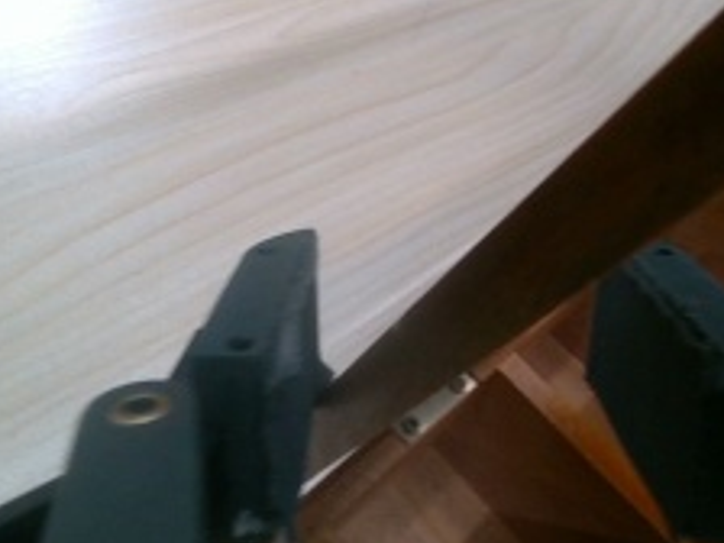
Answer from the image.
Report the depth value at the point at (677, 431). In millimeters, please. 77
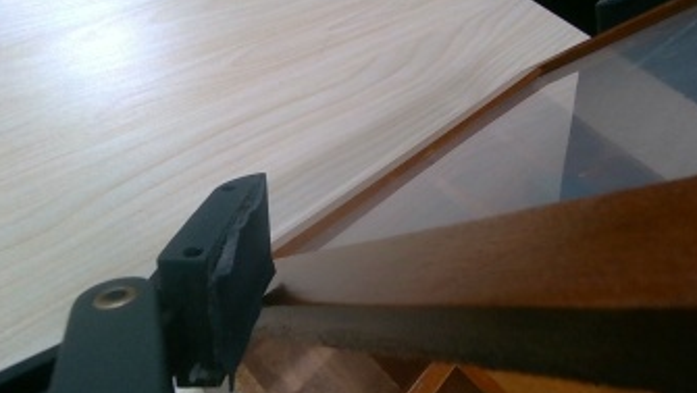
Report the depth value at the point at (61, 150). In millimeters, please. 240
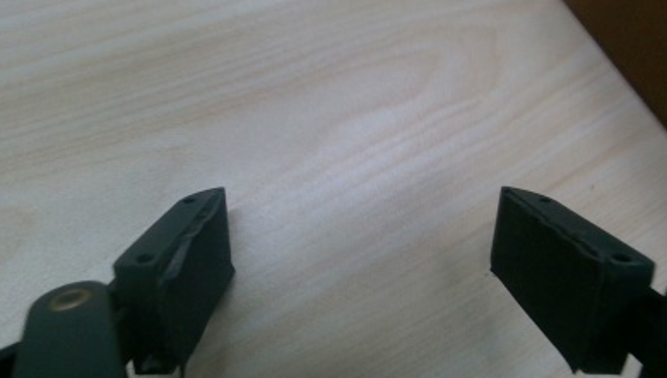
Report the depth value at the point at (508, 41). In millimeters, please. 146
